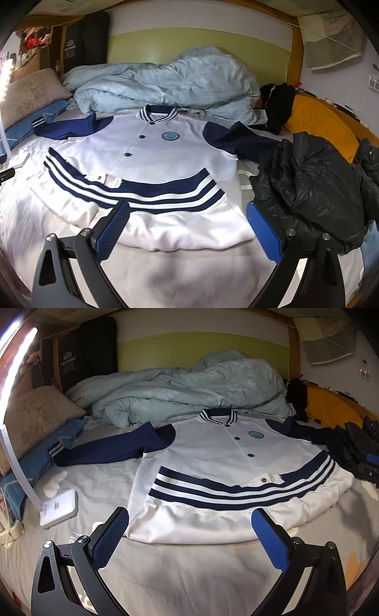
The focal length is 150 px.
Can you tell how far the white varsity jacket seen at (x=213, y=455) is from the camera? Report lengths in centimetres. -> 40.9
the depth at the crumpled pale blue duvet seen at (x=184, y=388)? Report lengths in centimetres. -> 64.3
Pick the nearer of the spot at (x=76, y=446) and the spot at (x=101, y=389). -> spot at (x=76, y=446)
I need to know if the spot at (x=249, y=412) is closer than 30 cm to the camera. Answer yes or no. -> no
